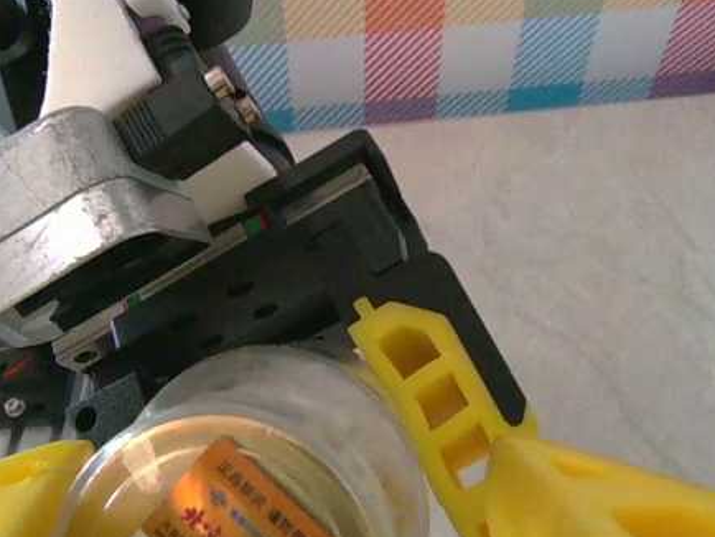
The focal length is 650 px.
Is the gap between the fingertips and the orange label seen at (x=238, y=526) smaller than 1.3 cm?
a: No b: Yes
a
